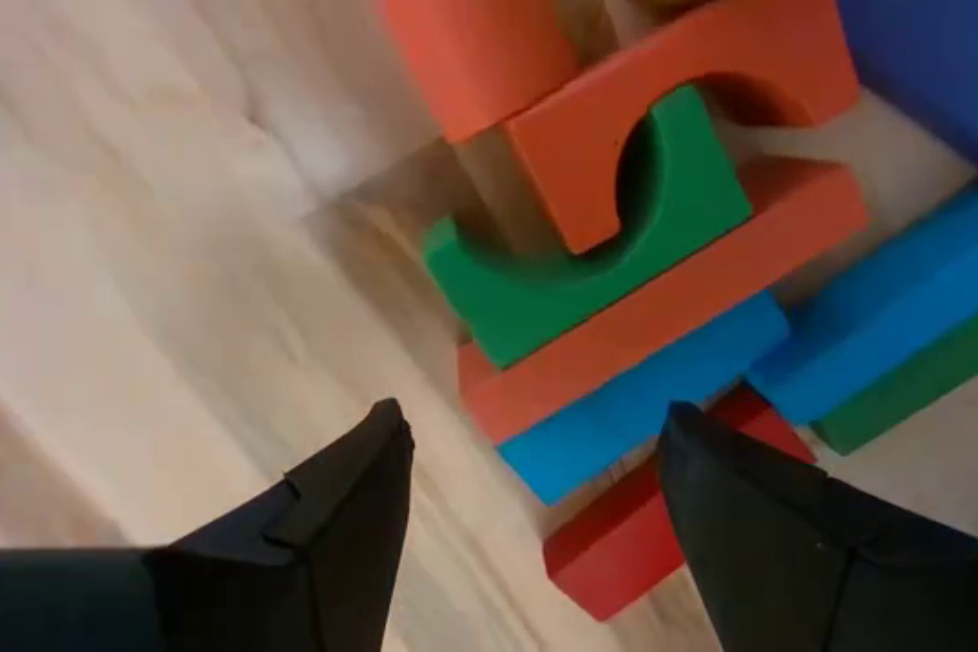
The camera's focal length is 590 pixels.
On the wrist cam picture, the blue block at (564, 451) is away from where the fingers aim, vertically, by 1.9 cm down.
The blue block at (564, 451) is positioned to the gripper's right.
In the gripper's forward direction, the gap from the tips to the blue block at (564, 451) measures 2.6 cm.
